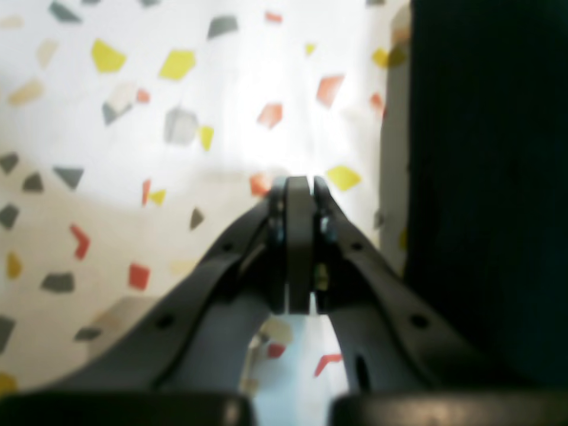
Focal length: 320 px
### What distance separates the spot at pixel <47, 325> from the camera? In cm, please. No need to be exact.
about 11 cm

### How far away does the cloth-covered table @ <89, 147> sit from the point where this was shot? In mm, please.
about 118 mm

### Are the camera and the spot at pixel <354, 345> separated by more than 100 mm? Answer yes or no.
no

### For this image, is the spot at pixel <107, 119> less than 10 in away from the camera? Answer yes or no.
yes

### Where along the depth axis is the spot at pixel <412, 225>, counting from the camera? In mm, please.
about 117 mm

